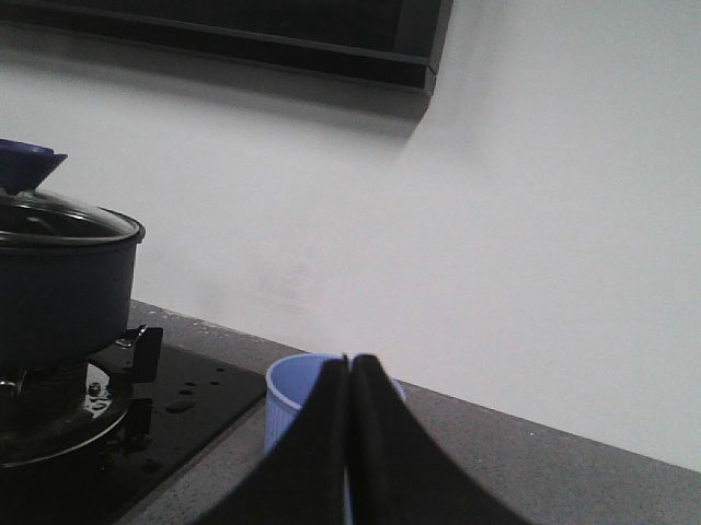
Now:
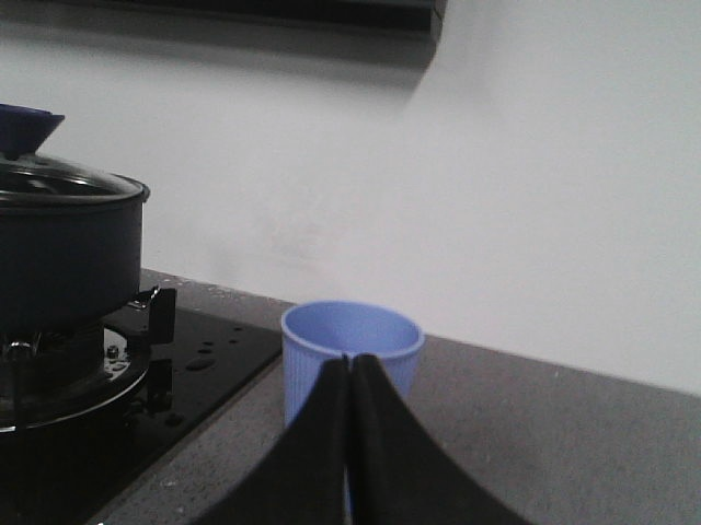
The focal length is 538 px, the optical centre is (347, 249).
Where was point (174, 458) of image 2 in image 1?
[148, 507]
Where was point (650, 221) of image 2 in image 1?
[629, 289]
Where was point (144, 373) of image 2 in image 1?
[124, 413]
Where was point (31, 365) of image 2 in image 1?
[12, 403]
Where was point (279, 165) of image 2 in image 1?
[274, 207]
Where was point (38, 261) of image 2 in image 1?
[30, 302]
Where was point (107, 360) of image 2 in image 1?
[89, 398]
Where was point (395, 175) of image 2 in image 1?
[387, 225]
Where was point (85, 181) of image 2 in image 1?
[83, 216]
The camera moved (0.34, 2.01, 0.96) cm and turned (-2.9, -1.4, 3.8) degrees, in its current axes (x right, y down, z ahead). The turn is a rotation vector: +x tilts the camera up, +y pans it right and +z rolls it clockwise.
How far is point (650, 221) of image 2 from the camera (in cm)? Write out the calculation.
Match in image 1: (629, 289)
Lens distortion: small
With the camera's turn undone = (629, 289) rotated by (2.9, 1.4, -3.8) degrees = (647, 243)
Disparity in y = 243 − 221 = 22 px
Pixels from centre = 243 − 249 = -6 px
Depth = (focal length × move down − pixels from centre × move ahead) / disparity = (538 × 2.01 − (-6) × 0.96) / 22 = (1081.38 − (-5.76)) / 22 = 1087.14 / 22 = 49.4 cm
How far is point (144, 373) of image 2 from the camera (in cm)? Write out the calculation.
Match in image 1: (124, 413)
Lens distortion: small
With the camera's turn undone = (124, 413) rotated by (2.9, 1.4, -3.8) degrees = (152, 396)
Disparity in y = 396 − 373 = 23 px
Pixels from centre = 396 − 249 = 147 px
Depth = (focal length × move down − pixels from centre × move ahead) / disparity = (538 × 2.01 − 147 × 0.96) / 23 = (1081.38 − 141.12) / 23 = 940.26 / 23 = 40.9 cm
